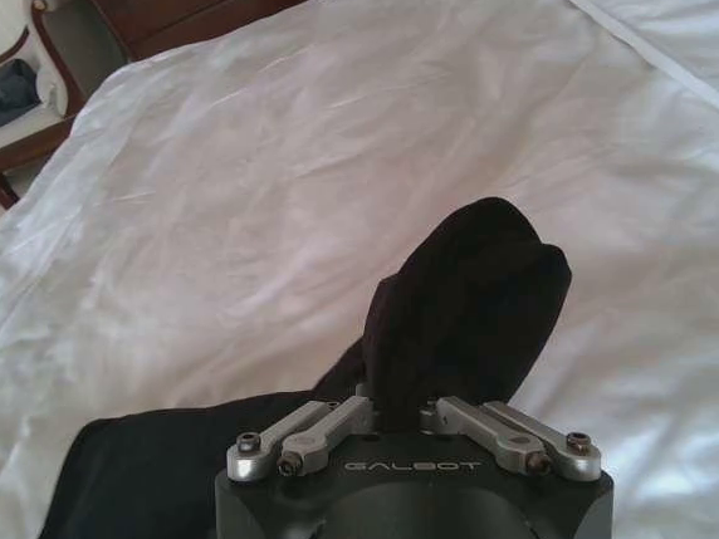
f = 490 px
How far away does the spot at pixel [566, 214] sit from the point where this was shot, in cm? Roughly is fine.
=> About 43 centimeters
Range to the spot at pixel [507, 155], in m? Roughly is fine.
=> About 0.53 meters
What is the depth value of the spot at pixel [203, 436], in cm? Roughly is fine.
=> About 39 centimeters
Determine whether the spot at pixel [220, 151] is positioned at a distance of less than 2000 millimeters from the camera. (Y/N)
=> Y
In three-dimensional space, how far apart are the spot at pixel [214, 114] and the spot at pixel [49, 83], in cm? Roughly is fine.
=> About 252 centimeters
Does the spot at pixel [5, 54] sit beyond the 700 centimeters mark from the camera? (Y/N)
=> N
